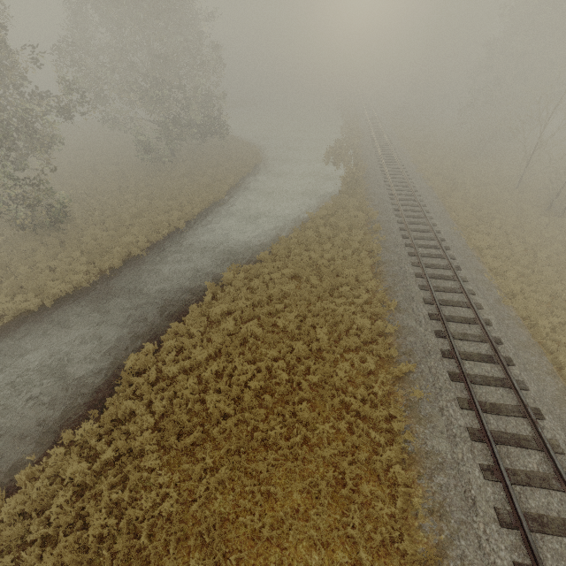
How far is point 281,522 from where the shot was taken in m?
7.51

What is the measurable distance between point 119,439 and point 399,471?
8.63 meters

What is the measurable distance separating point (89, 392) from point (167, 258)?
876cm

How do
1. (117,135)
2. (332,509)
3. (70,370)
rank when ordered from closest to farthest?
(332,509)
(70,370)
(117,135)

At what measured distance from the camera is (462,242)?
57.1ft

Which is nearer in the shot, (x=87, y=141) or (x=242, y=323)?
(x=242, y=323)

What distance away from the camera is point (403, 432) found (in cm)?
899

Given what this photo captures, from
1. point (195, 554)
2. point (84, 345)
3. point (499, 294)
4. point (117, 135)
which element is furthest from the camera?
point (117, 135)

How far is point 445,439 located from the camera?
28.2ft

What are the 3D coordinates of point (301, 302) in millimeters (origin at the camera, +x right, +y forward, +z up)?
(873, 13633, -916)

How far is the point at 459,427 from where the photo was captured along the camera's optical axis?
8.71 m

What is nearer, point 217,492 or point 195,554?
point 195,554

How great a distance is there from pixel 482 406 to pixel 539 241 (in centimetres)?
1462

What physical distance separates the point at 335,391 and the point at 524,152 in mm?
26600

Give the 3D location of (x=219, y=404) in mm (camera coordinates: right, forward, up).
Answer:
(-2081, 9312, -4001)

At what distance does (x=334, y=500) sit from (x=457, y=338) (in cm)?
758

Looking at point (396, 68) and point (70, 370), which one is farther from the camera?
point (396, 68)

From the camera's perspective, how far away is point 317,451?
8.61 metres

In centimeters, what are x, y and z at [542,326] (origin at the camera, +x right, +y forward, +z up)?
(1090, 1188, -184)

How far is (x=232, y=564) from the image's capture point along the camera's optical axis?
6.89 metres

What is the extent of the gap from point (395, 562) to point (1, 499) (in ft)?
35.2

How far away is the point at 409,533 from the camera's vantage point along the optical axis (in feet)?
23.8
